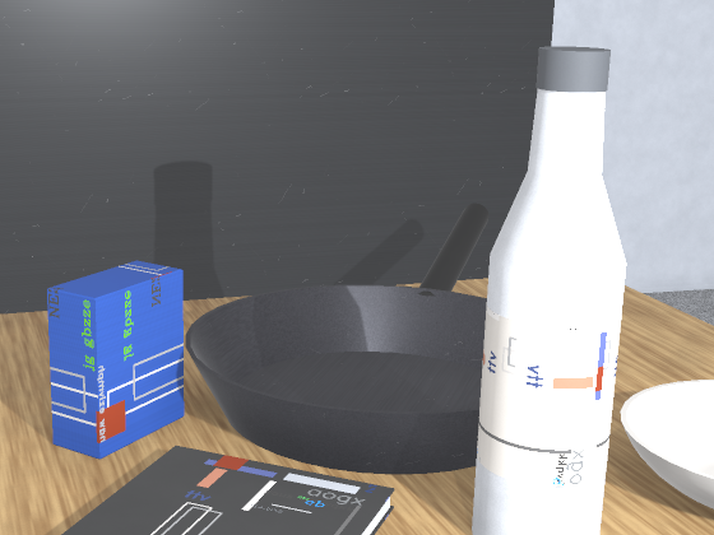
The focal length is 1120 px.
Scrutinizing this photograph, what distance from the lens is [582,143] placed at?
483 mm

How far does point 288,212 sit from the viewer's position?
1.048 metres

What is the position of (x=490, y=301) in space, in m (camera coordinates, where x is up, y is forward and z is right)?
(-0.015, 0.511, 0.060)

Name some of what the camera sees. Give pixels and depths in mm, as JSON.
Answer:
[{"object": "box", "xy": [116, 357], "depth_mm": 606}, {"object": "pan", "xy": [356, 368], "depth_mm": 752}, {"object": "bottle", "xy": [552, 331], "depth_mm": 489}]

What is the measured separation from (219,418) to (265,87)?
423 millimetres

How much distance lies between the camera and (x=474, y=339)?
0.770m

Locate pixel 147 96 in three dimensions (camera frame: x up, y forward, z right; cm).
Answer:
(15.0, 97.3, -18.3)

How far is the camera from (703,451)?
2.093 feet

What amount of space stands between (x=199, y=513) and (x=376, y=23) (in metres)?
0.614

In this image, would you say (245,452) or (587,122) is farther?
(245,452)

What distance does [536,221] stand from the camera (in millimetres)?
489

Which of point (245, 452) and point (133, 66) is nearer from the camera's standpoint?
point (245, 452)

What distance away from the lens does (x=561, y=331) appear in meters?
0.489

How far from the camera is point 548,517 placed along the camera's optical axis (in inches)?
20.15

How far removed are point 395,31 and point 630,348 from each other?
15.20 inches

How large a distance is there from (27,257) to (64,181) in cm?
7.5

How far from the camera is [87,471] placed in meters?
0.593
